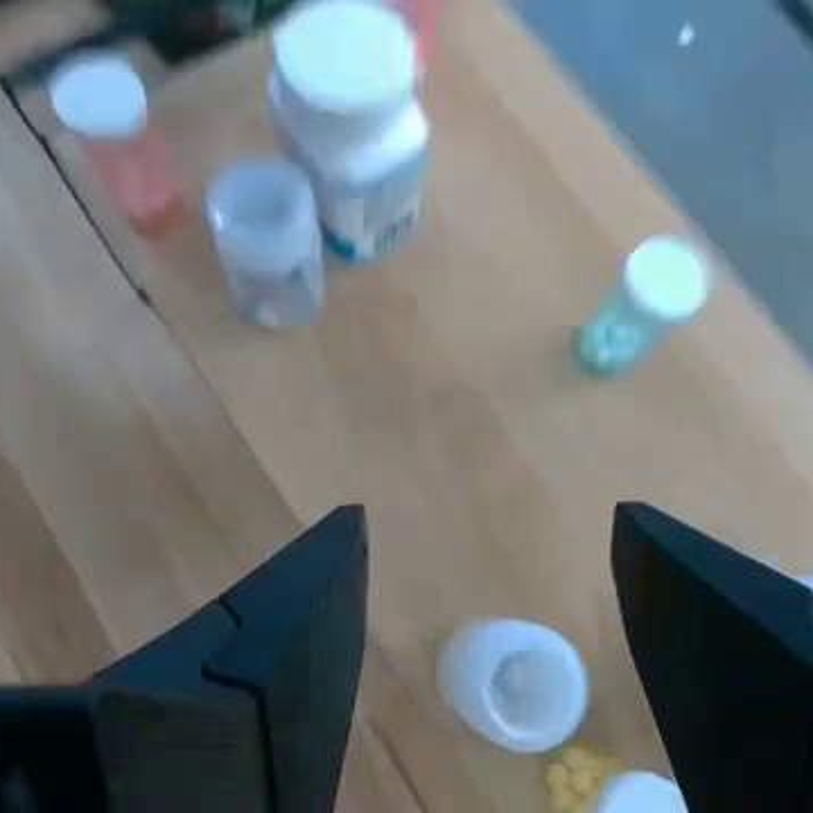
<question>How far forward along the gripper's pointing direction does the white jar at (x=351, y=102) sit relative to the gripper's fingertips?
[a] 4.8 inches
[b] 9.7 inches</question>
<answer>[a]</answer>
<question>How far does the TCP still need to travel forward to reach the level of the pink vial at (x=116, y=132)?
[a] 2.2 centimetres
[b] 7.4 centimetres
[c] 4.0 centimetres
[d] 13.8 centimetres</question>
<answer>[d]</answer>
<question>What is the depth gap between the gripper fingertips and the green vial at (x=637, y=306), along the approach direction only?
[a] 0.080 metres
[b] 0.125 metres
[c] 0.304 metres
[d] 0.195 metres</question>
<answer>[b]</answer>
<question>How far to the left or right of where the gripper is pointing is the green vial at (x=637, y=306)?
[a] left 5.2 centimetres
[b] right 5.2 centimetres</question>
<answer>[b]</answer>
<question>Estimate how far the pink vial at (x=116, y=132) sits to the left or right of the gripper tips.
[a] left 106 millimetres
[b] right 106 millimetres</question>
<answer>[a]</answer>
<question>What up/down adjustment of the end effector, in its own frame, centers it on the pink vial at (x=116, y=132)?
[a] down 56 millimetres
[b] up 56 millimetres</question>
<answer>[b]</answer>
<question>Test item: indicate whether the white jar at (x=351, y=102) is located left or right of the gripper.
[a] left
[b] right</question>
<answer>[a]</answer>
